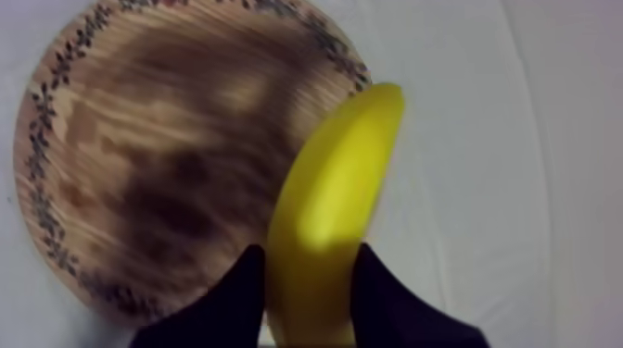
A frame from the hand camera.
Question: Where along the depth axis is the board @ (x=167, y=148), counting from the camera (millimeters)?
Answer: Seen from the camera, the board @ (x=167, y=148) lies at a depth of 252 mm.

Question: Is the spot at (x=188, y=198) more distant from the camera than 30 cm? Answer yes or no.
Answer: No.

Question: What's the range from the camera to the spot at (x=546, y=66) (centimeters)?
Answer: The camera is separated from the spot at (x=546, y=66) by 35.2 cm.

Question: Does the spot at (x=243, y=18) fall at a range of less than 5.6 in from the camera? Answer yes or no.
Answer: No.

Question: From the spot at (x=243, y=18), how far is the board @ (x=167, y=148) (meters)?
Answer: Between the spot at (x=243, y=18) and the board @ (x=167, y=148), the distance is 0.116 m.

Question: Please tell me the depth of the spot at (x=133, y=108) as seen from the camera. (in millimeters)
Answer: Along the camera's viewing axis, the spot at (x=133, y=108) is 240 mm out.

